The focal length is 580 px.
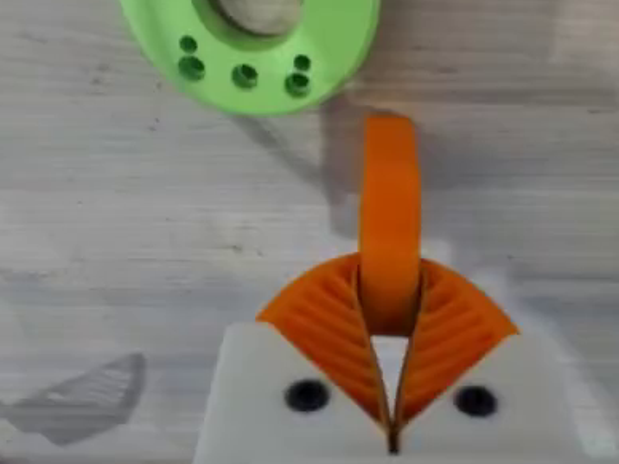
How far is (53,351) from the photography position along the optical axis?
339 millimetres

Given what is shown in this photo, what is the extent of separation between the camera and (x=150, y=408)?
359 mm

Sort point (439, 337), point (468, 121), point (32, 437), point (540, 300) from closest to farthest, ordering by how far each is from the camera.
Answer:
point (439, 337) → point (468, 121) → point (540, 300) → point (32, 437)

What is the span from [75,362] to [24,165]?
0.124 metres

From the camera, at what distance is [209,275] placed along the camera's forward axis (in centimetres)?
29.6

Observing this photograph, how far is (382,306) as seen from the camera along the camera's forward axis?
181 mm

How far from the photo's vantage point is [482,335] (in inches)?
5.99

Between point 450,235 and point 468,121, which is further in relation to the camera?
point 450,235

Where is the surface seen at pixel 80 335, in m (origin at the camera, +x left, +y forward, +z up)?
(0.122, 0.330, -0.056)

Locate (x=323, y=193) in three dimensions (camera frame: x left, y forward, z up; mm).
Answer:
(-7, 263, 17)

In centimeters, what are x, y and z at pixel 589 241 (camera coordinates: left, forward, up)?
(-13.1, 26.0, -0.4)

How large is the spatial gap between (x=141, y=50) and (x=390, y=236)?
0.125m

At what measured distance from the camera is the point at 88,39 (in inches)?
9.38

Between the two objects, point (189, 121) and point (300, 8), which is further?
point (189, 121)

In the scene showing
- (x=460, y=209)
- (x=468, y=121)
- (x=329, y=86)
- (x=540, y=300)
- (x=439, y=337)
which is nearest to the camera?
(x=439, y=337)

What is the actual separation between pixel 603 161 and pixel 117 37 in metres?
0.204

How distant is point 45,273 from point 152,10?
158 mm

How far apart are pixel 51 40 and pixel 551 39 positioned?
0.631ft

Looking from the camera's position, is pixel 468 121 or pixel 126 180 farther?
pixel 126 180

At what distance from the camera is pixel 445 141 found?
24.2 cm

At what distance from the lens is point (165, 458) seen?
1.263 feet

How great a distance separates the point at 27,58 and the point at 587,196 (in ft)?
0.785

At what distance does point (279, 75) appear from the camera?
0.706 ft
